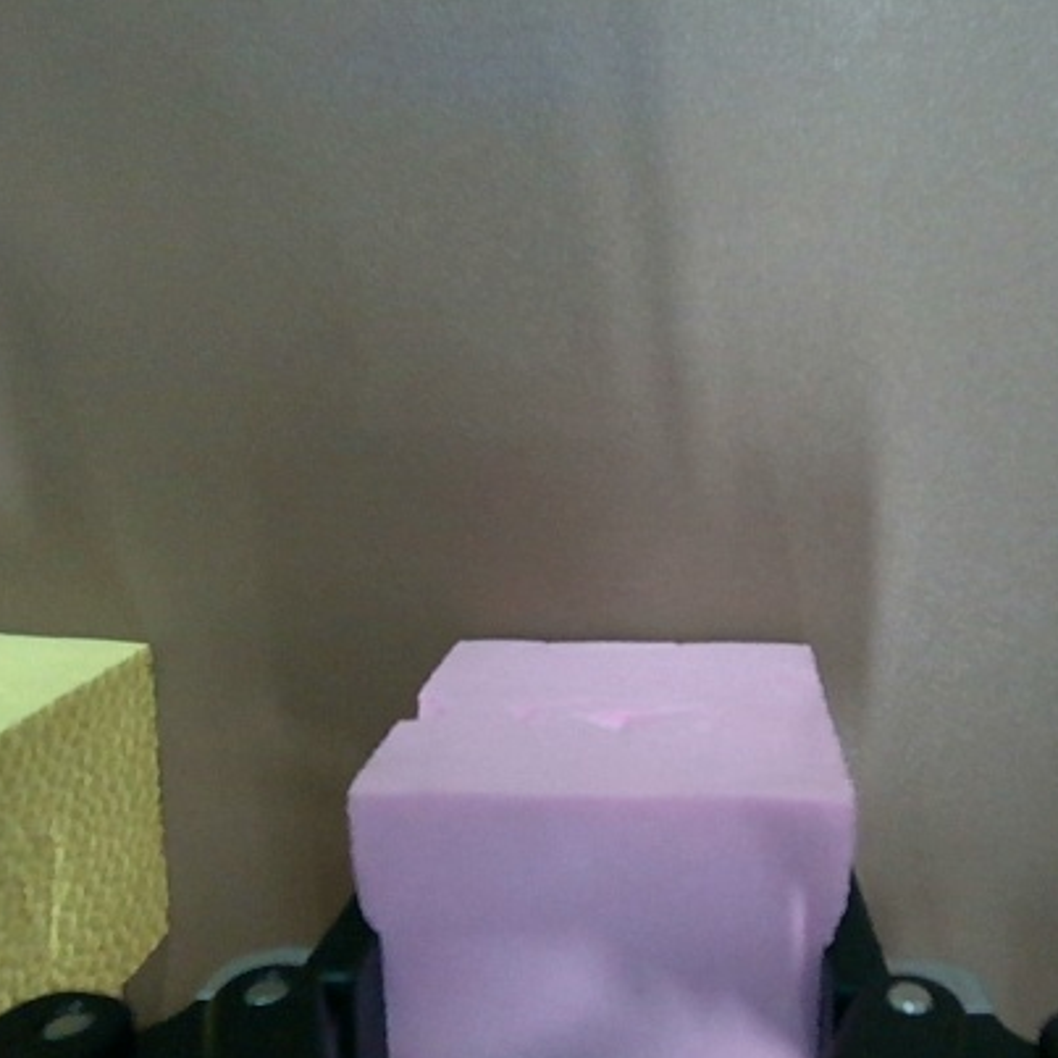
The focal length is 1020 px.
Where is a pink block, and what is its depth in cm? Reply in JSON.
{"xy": [605, 828], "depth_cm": 12.1}
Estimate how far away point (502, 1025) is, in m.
0.127
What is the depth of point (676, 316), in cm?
16.7
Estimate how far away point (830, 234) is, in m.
0.164
